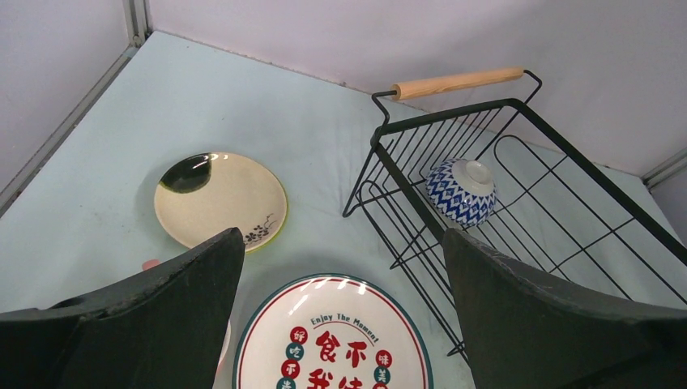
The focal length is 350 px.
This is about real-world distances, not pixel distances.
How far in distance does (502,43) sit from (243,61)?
46.8 cm

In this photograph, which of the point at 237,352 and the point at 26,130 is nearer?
the point at 237,352

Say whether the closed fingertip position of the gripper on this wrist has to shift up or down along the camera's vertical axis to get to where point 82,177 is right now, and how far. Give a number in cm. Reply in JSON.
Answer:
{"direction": "up", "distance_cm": 3.8}

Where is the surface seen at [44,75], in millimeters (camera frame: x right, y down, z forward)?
(-381, -151, 435)

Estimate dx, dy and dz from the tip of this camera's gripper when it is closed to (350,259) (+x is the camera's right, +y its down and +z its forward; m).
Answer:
(0.008, 0.066, 0.301)

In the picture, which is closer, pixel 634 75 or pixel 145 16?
pixel 145 16

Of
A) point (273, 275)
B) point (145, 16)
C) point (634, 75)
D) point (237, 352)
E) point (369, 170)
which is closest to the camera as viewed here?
point (237, 352)

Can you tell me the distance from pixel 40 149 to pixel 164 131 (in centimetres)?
15.5

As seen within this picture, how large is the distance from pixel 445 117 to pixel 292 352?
0.333 m

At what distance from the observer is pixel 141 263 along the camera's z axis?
369 millimetres

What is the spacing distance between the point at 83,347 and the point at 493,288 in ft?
0.313

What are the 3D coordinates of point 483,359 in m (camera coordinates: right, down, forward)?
(0.042, 0.050, 0.106)

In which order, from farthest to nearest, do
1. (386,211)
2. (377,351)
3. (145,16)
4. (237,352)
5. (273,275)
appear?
(145,16)
(386,211)
(273,275)
(377,351)
(237,352)

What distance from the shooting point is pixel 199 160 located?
1.460 feet

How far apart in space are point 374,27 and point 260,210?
0.386 meters

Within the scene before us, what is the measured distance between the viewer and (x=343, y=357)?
35.9 centimetres

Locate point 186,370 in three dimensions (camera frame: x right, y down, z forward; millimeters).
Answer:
(-45, 49, 97)

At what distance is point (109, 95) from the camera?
1.614ft

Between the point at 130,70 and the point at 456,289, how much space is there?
593 mm

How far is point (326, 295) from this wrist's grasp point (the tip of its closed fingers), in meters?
0.255

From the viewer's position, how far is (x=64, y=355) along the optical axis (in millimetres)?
56

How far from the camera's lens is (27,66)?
405mm

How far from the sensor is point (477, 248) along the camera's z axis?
11.3 centimetres

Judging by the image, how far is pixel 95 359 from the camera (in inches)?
2.47

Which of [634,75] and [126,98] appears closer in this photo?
[126,98]

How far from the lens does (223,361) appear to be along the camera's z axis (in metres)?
0.335

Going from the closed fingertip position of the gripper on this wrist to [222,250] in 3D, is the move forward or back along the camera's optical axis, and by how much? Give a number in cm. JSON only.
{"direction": "back", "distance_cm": 2.5}
